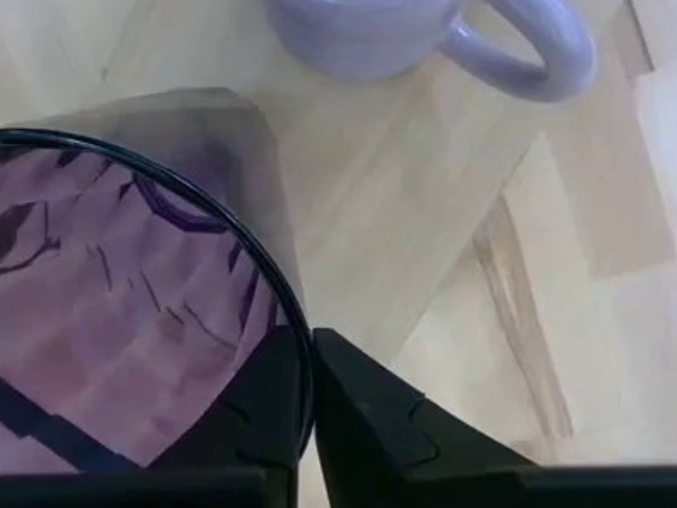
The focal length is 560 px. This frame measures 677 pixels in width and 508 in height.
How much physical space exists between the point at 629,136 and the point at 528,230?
68mm

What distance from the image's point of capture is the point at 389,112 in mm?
267

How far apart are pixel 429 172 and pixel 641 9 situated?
0.460 ft

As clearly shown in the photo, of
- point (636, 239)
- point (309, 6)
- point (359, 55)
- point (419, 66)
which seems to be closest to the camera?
point (309, 6)

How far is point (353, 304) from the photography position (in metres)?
0.281

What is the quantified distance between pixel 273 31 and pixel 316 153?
0.061 metres

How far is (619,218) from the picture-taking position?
12.43 inches

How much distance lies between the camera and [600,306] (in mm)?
323

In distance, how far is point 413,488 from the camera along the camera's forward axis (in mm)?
60

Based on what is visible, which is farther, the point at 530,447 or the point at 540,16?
the point at 530,447

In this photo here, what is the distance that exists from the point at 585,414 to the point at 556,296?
70mm

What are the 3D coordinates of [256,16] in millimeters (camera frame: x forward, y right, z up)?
(261, -39, 113)

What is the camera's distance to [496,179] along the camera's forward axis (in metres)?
0.271

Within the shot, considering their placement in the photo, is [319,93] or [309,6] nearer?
[309,6]

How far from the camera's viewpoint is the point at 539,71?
19.6cm

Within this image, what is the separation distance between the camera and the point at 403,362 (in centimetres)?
33.1

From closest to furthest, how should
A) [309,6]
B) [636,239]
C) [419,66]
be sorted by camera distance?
[309,6]
[419,66]
[636,239]

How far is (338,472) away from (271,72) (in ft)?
0.713

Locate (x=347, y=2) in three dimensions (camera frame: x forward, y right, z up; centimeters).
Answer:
(16.1, 0.2, 7.2)

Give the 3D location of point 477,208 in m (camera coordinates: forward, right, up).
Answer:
(0.273, 0.064, 0.021)

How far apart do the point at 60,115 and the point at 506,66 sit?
0.801 ft

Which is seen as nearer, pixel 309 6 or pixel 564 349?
pixel 309 6

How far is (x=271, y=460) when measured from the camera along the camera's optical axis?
0.059 meters
